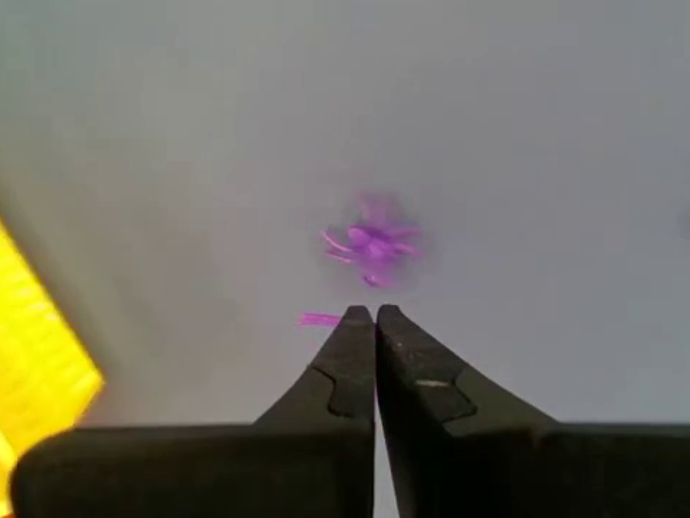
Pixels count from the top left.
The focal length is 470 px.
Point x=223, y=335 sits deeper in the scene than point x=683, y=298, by 1.3 inches.
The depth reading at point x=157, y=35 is 6.0 inches.
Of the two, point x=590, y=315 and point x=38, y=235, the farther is point x=38, y=235.
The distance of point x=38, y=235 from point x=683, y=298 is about 9.2 inches.
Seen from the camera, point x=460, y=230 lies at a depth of 6.1 inches.
